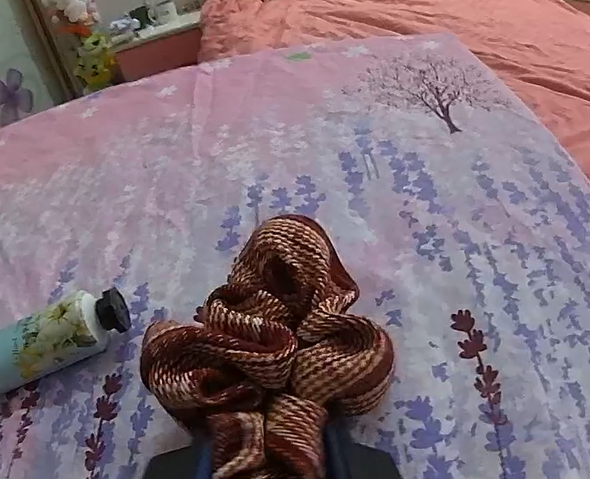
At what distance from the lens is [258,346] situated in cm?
11.1

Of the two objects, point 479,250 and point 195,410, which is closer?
point 195,410

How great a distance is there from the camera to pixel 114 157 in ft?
0.907

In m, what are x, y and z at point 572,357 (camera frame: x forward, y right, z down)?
(0.133, 0.098, 0.038)

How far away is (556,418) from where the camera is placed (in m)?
0.118

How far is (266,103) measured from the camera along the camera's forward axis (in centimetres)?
29.9

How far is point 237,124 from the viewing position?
11.09 inches

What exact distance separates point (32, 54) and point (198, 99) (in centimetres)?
204.1

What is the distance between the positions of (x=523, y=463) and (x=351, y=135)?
0.634ft

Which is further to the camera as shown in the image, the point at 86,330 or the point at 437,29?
the point at 437,29

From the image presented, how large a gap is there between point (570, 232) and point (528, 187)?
35 mm

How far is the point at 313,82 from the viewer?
31.7 centimetres

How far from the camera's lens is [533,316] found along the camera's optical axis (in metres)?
0.148

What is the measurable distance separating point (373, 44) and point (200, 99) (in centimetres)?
16.0

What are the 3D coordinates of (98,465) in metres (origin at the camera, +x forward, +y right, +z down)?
(0.128, -0.067, 0.075)

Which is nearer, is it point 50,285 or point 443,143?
point 50,285

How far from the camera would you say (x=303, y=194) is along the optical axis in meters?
0.218

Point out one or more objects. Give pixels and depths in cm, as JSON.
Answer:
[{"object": "reddish-brown striped scrunchie", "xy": [273, 354], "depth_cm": 10.8}]
